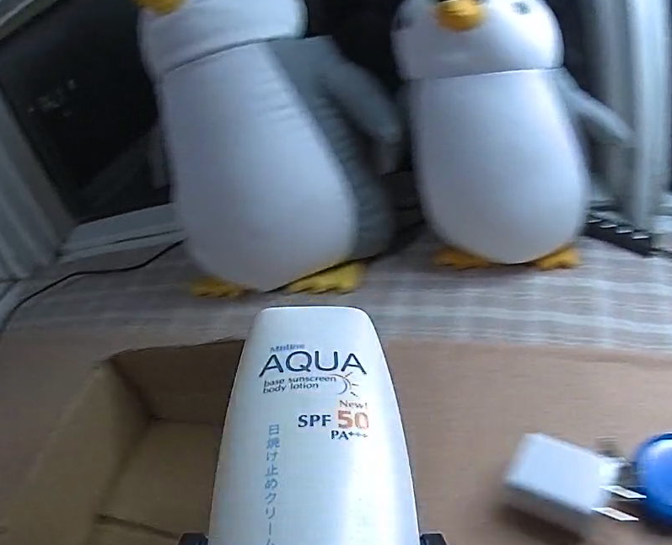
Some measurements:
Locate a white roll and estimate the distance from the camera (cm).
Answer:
Not visible.
Point to a white charger plug, then give the depth in cm.
Answer:
column 556, row 488, 20.5 cm
Please report the distance between the lens and the spot at column 420, row 494. (in cm)
Answer:
~24.6 cm.
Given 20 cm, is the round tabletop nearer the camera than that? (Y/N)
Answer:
Not found.
